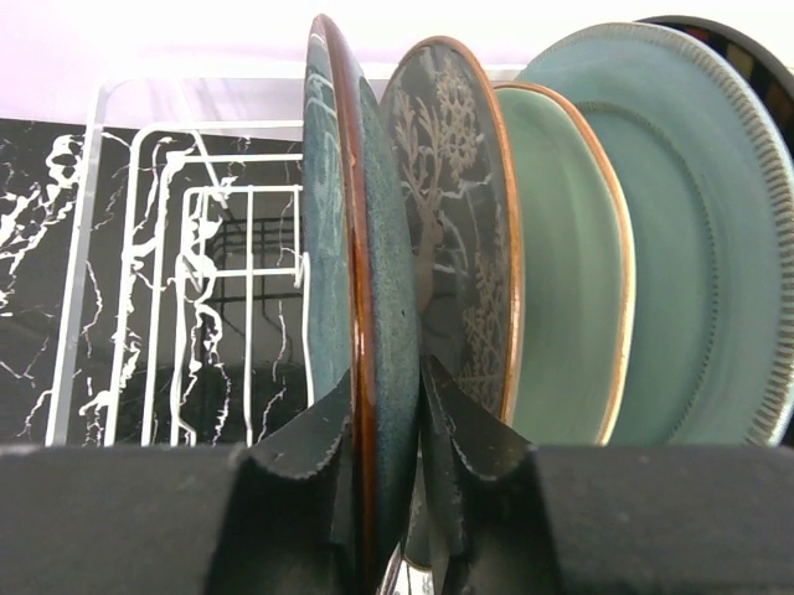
Relative to my fingertips, how far to the side is the teal plate at (362, 331) (mm)? A rough figure will do. Digits only. Positive means right.
=> -6
What distance separates the teal plate at (362, 331) from the camera (mm)? A rough figure will do. Digits only.
=> 92
